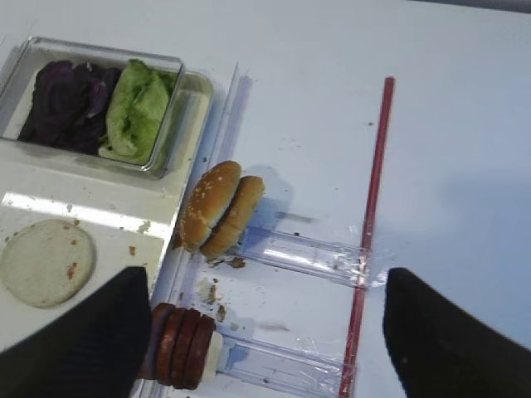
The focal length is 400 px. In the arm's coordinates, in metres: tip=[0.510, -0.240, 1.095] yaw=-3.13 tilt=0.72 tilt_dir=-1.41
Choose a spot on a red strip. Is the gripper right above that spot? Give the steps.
Red strip: pixel (354, 327)
Going straight down, the gripper lands at: (301, 319)
Gap right in the picture ≈ 0.050 m
Gap up in the picture ≈ -0.007 m
Picture right, in the arm's axes = (cos(yaw), sin(yaw)) = (cos(-3.13), sin(-3.13)) = (-1.000, -0.012)
Picture up, in the arm's axes = (-sin(yaw), cos(yaw)) = (0.012, -1.000)
Move = gap right · picture right + gap up · picture up = 0.050 · (-1.000, -0.012) + (-0.007) · (0.012, -1.000) = (-0.050, 0.006) m
Target = tip + move = (0.510, -0.240) + (-0.050, 0.006) = (0.460, -0.234) m
Distance to move = √((-0.050)² + 0.006²) = 0.050 m
Lined up (within 0.02 m)? 0.050 ≥ 0.02, so no
